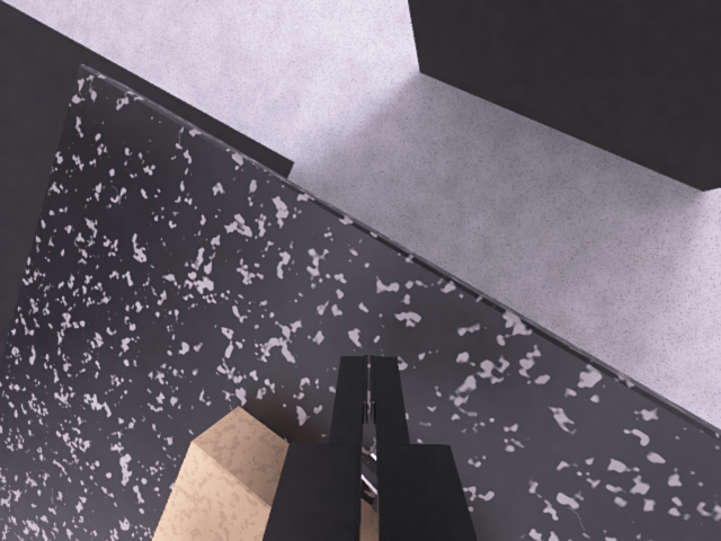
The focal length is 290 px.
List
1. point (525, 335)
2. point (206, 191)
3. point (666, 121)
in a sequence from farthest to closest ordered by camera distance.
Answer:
point (666, 121) → point (206, 191) → point (525, 335)

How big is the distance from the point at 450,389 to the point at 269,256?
114mm

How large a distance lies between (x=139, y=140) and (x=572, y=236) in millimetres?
746

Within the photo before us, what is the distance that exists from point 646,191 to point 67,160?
2.868 feet

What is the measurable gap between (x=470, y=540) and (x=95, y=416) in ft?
0.890

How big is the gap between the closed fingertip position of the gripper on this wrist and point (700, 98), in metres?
0.580

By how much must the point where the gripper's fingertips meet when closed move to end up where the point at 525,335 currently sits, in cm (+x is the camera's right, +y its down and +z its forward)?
(6.7, -1.2, 0.2)

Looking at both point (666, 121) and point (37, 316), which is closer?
point (37, 316)

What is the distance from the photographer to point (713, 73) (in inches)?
13.48

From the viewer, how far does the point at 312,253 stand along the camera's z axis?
5.93 inches

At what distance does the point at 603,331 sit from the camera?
2.041 feet

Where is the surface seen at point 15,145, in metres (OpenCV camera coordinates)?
(-0.404, -0.146, 0.338)

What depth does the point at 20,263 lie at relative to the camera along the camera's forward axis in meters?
0.401

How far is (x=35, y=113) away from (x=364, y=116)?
23.59 inches

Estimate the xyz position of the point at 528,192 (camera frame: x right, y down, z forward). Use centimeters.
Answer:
(37.6, -17.5, 64.4)

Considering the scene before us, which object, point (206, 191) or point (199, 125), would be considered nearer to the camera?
point (206, 191)

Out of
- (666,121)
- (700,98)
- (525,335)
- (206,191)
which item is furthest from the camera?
(666,121)

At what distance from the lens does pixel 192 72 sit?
34.92 inches

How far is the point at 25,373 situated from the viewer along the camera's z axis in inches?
9.24

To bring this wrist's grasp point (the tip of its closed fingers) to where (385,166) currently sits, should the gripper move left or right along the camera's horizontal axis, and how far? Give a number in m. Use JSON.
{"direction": "right", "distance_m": 0.061}

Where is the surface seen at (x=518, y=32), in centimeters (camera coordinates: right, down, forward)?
(23.7, -35.7, 43.2)

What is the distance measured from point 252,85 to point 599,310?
3.449 ft

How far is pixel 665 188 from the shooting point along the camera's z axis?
574mm

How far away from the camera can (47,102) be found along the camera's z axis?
1.119 ft

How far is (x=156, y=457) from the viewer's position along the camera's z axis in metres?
0.197

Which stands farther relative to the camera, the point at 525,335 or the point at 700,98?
the point at 700,98
